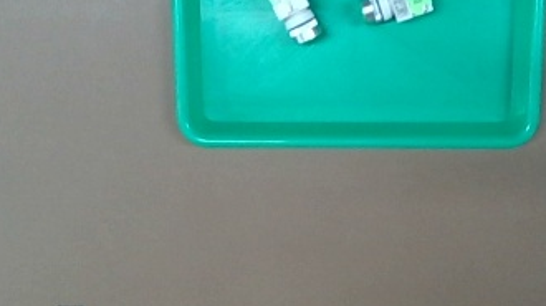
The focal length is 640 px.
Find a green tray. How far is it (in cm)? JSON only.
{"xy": [452, 76], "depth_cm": 61.1}
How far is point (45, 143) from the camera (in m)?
0.636
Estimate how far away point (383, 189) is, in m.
0.633
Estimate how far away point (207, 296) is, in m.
0.658
